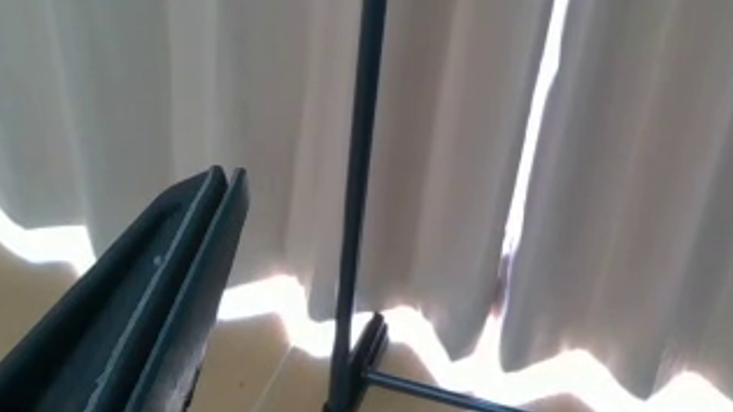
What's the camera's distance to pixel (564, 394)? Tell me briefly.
108 centimetres.
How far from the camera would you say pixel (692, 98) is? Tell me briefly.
Roughly 85 centimetres from the viewpoint.
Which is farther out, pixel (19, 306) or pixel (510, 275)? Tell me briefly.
Pixel (19, 306).
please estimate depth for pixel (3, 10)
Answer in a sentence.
It's roughly 111 centimetres from the lens.
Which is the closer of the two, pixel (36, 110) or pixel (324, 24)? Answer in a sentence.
Pixel (324, 24) is the nearer one.
